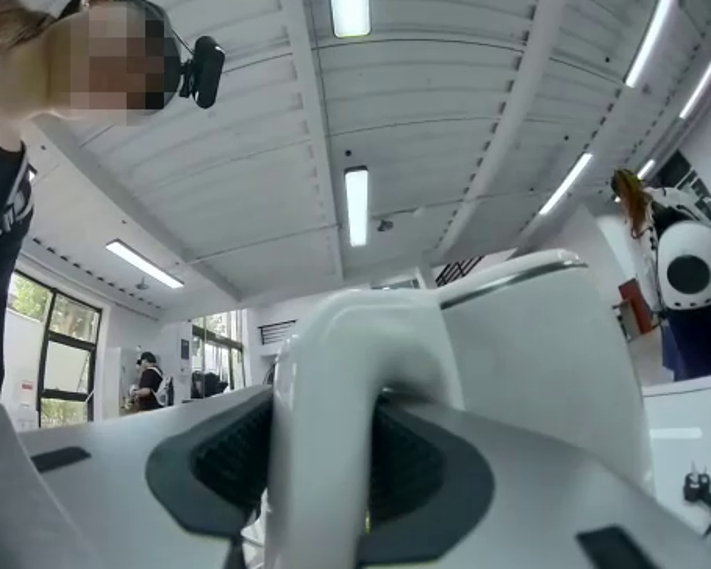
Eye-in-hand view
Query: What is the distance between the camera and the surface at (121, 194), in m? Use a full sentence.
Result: In camera coordinates, the surface at (121, 194) has a depth of 1.47 m.
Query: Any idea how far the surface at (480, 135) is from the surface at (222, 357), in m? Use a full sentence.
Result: The segment joining the surface at (480, 135) and the surface at (222, 357) has a length of 6.64 m.
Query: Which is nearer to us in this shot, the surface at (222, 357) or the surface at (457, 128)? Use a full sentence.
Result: The surface at (222, 357) and the surface at (457, 128) differ in depth, and the closer of them is the surface at (457, 128).
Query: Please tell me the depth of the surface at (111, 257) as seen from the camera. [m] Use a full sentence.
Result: The image puts the surface at (111, 257) at a depth of 2.23 m.
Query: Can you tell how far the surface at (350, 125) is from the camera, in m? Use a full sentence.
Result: The surface at (350, 125) is at a depth of 1.77 m.
